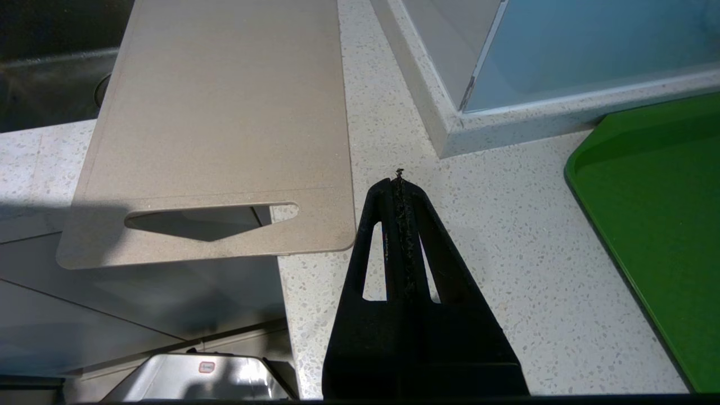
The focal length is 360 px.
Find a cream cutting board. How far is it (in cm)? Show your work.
Pixel: (219, 124)
Edge pixels: (92, 135), (346, 118)
Apparent size = √((346 − 92)² + (135 − 118)²) = 255 px
Real size ≈ 25.6 cm
Depth = focal length × real size / apparent size = 360 × 25.6 / 255 = 36.1 cm
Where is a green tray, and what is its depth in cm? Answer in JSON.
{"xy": [658, 225], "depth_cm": 34.0}
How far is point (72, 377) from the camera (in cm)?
105.8
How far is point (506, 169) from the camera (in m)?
0.364
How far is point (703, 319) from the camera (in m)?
0.298
